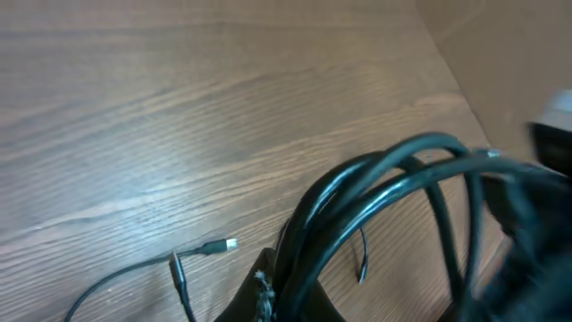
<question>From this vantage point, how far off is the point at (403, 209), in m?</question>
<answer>Around 0.531 meters.</answer>
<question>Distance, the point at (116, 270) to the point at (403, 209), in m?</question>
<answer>Around 0.455 meters.</answer>
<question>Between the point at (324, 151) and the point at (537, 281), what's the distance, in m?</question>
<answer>Around 0.345 meters.</answer>
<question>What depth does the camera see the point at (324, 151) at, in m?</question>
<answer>Around 0.480 meters.</answer>
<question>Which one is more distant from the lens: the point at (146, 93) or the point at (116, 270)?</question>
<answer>The point at (146, 93).</answer>
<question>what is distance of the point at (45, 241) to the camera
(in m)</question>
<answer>Around 0.271 meters.</answer>
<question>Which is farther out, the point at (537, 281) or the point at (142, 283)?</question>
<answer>The point at (142, 283).</answer>
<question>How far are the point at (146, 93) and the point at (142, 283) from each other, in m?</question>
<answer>Around 0.222 meters.</answer>
